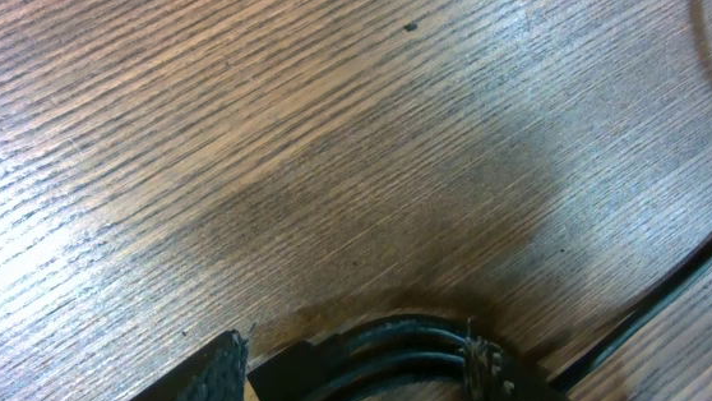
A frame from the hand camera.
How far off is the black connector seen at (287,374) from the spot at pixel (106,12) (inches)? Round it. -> 4 in.
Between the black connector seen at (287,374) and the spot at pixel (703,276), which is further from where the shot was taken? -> The spot at pixel (703,276).
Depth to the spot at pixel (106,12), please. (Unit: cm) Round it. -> 10 cm.
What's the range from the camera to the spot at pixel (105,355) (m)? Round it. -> 0.11 m.
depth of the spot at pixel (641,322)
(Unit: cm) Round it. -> 17 cm.
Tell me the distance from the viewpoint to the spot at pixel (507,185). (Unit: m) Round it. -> 0.14 m.
